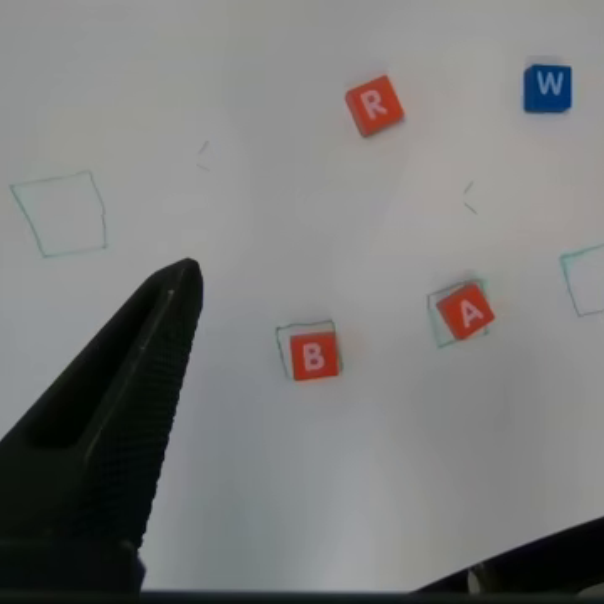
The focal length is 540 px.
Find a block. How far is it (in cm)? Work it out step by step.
Pixel: (374, 106)
Endpoints: (352, 116), (396, 95)
Size in the image = √((396 - 352)² + (116 - 95)²) = 49 px
True size ≈ 3.3 cm
Distance = focal length × true size / size in the image = 540 × 3.3 / 49 = 36.4 cm
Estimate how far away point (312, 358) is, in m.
0.37
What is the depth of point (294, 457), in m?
0.38
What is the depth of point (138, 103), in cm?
35.4
